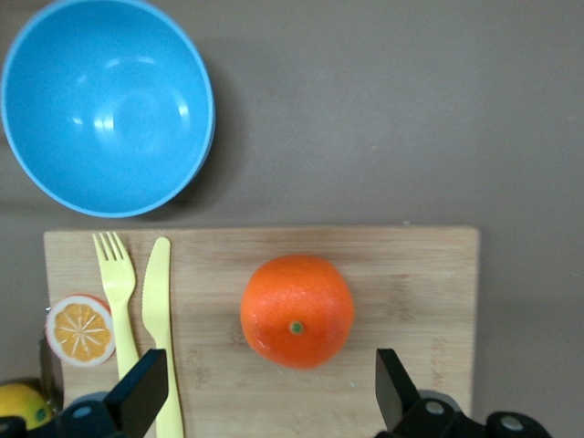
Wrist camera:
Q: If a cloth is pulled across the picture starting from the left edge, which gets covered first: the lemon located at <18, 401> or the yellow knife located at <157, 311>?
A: the lemon
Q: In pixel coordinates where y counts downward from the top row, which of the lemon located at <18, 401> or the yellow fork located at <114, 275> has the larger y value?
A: the lemon
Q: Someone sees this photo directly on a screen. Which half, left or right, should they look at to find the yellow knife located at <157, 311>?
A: left
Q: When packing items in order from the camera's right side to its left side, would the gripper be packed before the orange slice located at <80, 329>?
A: yes
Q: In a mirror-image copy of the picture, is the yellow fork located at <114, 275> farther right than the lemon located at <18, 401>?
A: no
